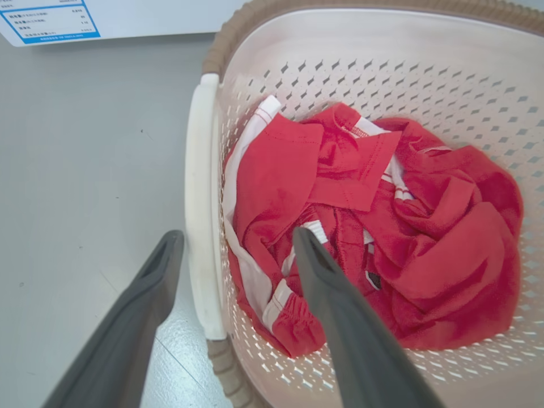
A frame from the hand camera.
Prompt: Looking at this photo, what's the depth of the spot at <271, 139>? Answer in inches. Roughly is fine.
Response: About 8 inches.

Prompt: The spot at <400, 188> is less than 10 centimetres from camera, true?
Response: No.

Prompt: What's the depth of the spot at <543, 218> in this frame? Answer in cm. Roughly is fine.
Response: About 21 centimetres.

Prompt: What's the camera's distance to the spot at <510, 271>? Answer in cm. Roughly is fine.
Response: About 21 centimetres.

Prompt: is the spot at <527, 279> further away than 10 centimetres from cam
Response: Yes.

